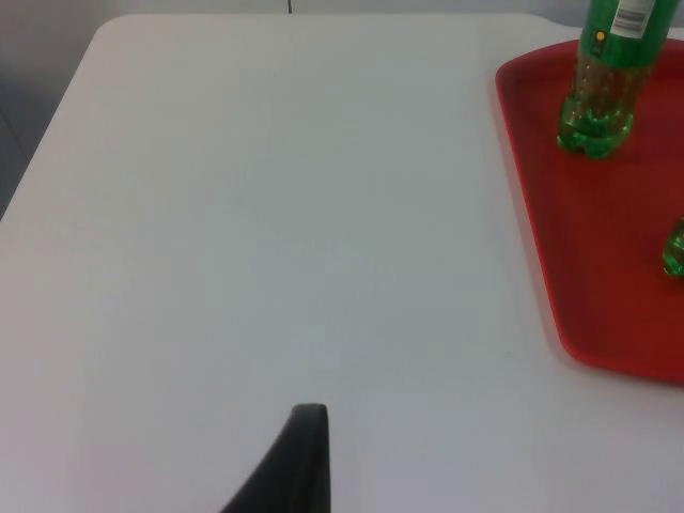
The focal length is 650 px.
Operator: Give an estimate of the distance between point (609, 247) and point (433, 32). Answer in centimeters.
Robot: 33.3
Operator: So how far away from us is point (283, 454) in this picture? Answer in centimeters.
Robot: 9.5
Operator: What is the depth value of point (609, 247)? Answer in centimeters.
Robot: 50.5
